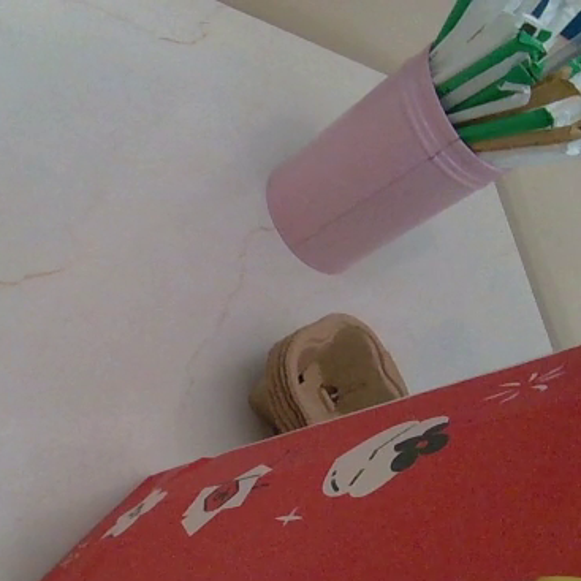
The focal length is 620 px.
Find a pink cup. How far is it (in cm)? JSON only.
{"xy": [388, 165], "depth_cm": 42.3}
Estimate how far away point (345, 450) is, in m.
0.220
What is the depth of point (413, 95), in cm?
39.9
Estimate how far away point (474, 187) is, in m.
0.422
